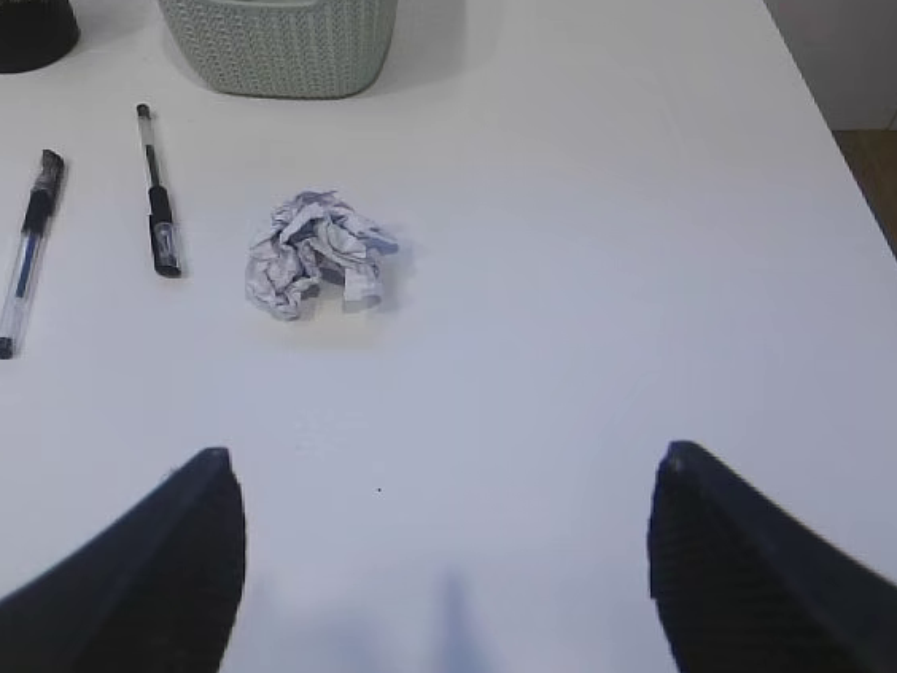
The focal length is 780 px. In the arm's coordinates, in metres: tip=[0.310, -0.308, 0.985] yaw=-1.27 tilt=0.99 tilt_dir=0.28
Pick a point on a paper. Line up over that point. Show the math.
Paper: pixel (315, 239)
Where the gripper would land: (416, 670)
Error right in the picture: about -0.052 m
Error up in the picture: about 0.195 m
Picture right, in the arm's axes = (cos(yaw), sin(yaw)) = (cos(-1.27), sin(-1.27)) = (0.296, -0.955)
Picture up, in the arm's axes = (-sin(yaw), cos(yaw)) = (0.955, 0.296)
Move = error right * picture right + error up * picture up = -0.052 * (0.296, -0.955) + 0.195 * (0.955, 0.296) = (0.171, 0.107) m
New position = tip + move = (0.310, -0.308) + (0.171, 0.107) = (0.481, -0.201) m
Length of the move = sqrt(0.171^2 + 0.107^2) = 0.202 m
Lined up before moving (within 0.02 m)? 0.202 >= 0.02, so no
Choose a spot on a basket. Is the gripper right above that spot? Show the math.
Basket: pixel (277, 24)
Where the gripper would land: (416, 670)
Error right in the picture: about -0.086 m
Error up in the picture: about 0.347 m
Picture right, in the arm's axes = (cos(yaw), sin(yaw)) = (cos(-1.27), sin(-1.27)) = (0.296, -0.955)
Picture up, in the arm's axes = (-sin(yaw), cos(yaw)) = (0.955, 0.296)
Move = error right * picture right + error up * picture up = -0.086 * (0.296, -0.955) + 0.347 * (0.955, 0.296) = (0.306, 0.185) m
New position = tip + move = (0.310, -0.308) + (0.306, 0.185) = (0.616, -0.123) m
Length of the move = sqrt(0.306^2 + 0.185^2) = 0.358 m
Lined up (within 0.02 m)? 0.358 >= 0.02, so no
